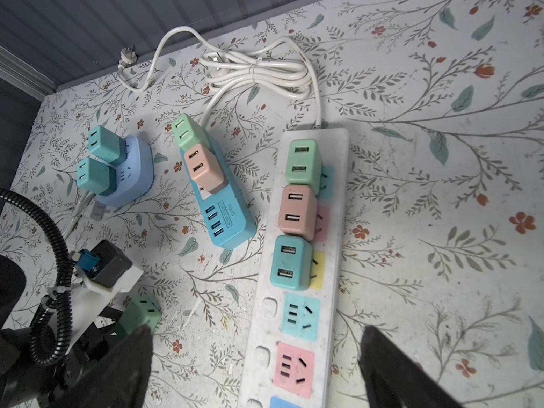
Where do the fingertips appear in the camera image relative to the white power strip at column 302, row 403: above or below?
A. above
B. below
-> A. above
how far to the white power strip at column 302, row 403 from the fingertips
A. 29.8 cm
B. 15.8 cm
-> B. 15.8 cm
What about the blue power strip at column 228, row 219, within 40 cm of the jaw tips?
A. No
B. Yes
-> B. Yes
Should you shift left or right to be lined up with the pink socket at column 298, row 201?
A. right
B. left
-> A. right
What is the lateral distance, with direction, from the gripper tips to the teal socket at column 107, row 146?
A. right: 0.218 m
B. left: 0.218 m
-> B. left: 0.218 m
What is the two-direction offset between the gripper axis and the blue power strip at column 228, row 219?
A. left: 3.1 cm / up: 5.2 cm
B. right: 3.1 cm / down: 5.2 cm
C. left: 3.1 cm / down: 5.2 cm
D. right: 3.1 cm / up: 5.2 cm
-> C. left: 3.1 cm / down: 5.2 cm
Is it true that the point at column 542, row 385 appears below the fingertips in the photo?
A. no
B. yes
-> B. yes
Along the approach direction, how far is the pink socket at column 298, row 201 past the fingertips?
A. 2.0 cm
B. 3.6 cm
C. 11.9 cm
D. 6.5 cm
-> C. 11.9 cm
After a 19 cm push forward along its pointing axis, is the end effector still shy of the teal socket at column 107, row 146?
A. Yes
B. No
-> A. Yes
